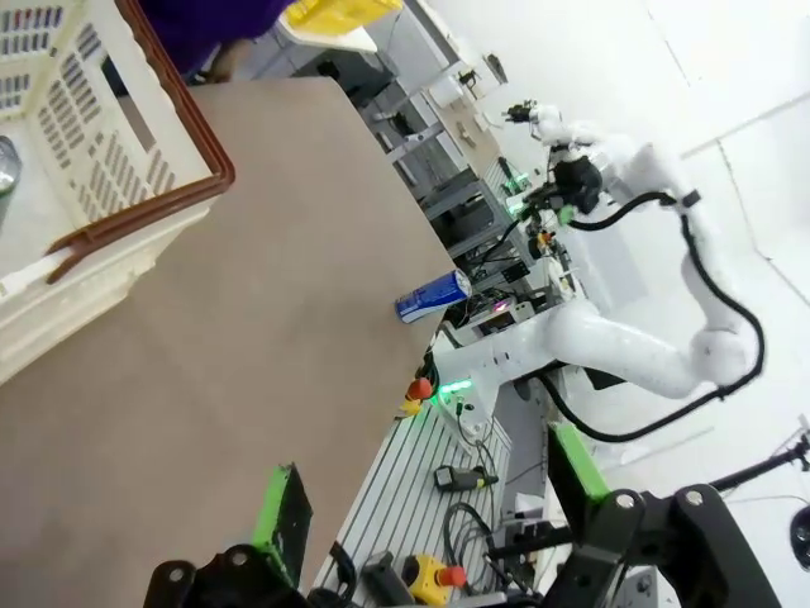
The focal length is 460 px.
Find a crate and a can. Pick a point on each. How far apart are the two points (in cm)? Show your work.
Crate: pixel (115, 152), depth ≈ 30.5 cm
Can: pixel (433, 295), depth ≈ 76.1 cm
Difference in the image plane ≈ 29.6 cm
Depth difference = 76.1 − 30.5 = 45.6 cm
Total distance = √(difference in the image plane² + depth difference²) = √(29.6² + 45.6²) = 54.4 cm
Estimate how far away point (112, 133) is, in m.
0.299
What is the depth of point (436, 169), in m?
4.023
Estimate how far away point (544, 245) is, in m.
2.716
